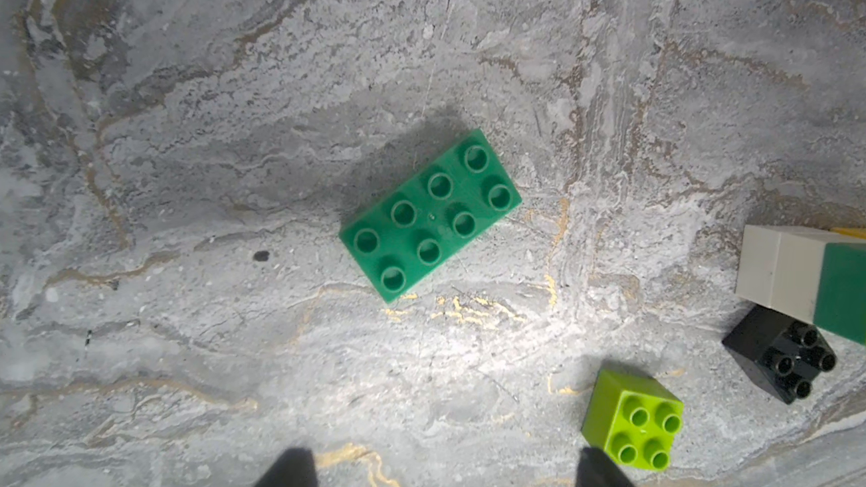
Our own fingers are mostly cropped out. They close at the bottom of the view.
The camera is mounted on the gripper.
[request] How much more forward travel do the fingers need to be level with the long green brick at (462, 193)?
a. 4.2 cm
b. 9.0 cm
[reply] b
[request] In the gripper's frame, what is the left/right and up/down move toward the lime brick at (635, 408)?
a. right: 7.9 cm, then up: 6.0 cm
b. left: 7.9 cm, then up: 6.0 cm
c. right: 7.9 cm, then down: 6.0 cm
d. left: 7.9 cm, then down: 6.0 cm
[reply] c
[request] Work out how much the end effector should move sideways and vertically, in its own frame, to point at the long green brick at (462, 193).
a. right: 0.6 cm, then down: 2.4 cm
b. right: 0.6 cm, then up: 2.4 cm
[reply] b
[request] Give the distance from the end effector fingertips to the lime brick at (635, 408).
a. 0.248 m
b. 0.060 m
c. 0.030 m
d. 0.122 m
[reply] d
